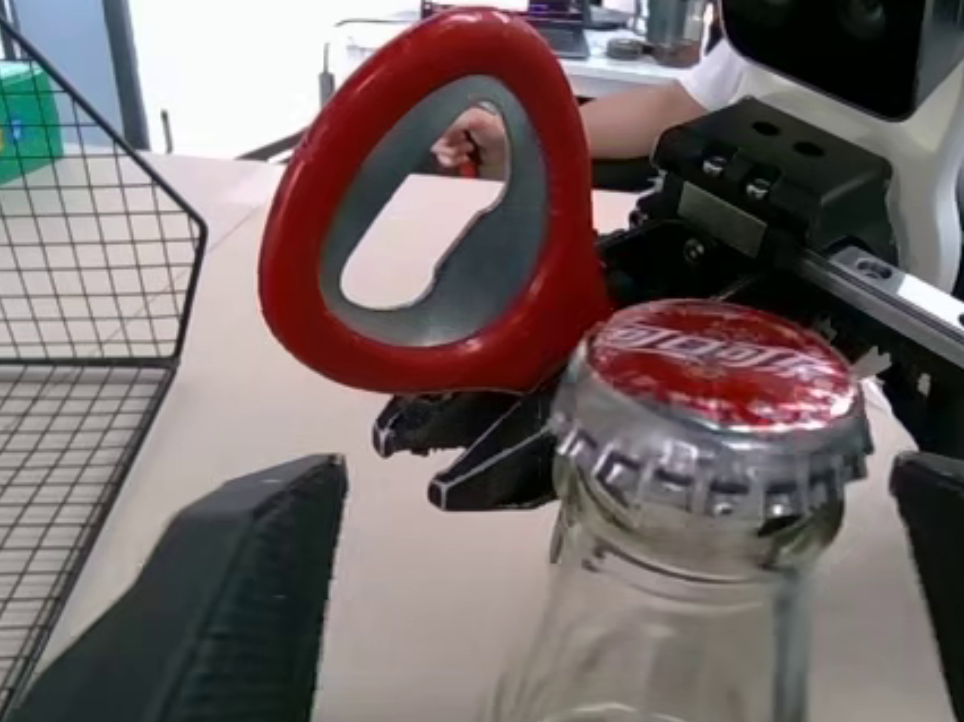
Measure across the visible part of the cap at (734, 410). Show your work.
Actual span ~ 3.6 cm
Endpoints: (557, 393), (865, 424)
Span in pixels = sqrt((865 - 557)**2 + (424 - 393)**2) = 310 px
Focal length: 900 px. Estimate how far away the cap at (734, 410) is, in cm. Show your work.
Depth = focal length * actual span / span in pixels = 900 * 3.6 / 310 = 10.5 cm
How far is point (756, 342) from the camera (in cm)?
11.4
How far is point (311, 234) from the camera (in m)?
0.110
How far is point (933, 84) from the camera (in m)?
0.152
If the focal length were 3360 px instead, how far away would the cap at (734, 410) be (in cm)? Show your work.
Depth = focal length * actual span / span in pixels = 3360 * 3.6 / 310 = 39.0 cm
